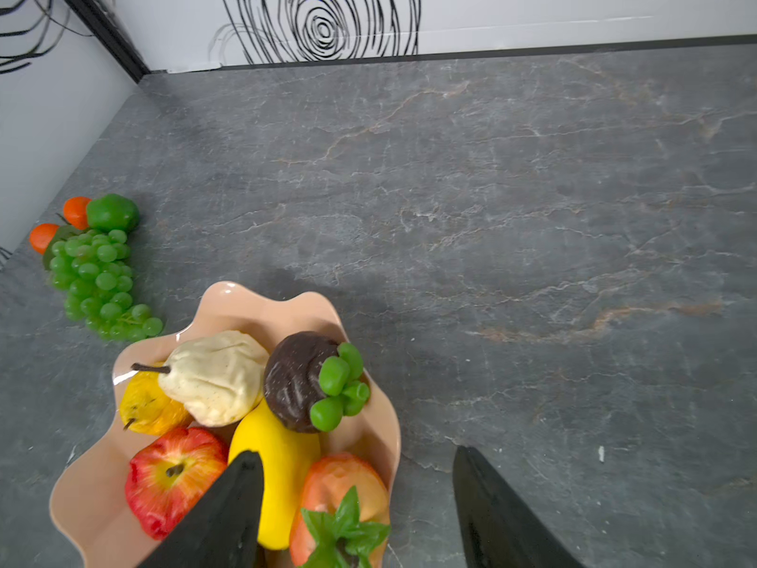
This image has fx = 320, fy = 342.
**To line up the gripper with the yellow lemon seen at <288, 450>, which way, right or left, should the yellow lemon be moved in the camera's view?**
Right.

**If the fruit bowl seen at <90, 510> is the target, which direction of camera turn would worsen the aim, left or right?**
Right.

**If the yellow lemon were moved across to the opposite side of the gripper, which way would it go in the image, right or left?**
Right.

